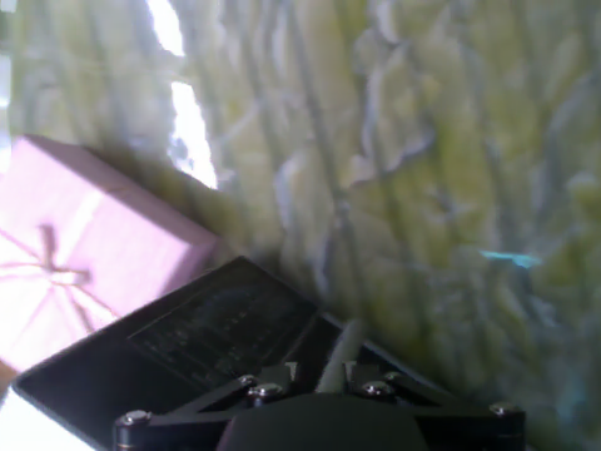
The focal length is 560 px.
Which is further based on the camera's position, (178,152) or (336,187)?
(178,152)

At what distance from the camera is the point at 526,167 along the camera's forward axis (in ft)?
1.326

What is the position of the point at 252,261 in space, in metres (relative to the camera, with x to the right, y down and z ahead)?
(-0.039, 0.029, 0.468)

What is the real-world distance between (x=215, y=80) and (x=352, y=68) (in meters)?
0.111

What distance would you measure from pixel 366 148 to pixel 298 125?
56 mm

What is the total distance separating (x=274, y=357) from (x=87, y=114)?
0.287 m

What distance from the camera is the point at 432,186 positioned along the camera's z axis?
42.3 cm

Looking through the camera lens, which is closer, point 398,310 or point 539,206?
point 539,206

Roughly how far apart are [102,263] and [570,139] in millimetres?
345

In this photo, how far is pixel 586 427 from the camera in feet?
1.384

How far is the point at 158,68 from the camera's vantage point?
1.531 feet

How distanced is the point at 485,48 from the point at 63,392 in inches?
13.50

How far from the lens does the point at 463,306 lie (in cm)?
43.1

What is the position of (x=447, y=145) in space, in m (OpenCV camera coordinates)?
(0.110, -0.059, 0.416)

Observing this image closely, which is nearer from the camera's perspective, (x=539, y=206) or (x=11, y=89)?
(x=539, y=206)

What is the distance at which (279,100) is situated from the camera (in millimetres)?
444

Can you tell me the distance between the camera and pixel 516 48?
0.394 m

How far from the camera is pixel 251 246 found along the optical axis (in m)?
0.467

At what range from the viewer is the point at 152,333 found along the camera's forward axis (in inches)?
11.10

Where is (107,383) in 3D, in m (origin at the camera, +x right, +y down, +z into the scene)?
(-0.077, 0.064, 0.234)

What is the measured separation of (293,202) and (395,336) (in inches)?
5.28

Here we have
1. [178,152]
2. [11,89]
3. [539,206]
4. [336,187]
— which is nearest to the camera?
[539,206]

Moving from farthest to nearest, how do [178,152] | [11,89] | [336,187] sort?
[11,89], [178,152], [336,187]
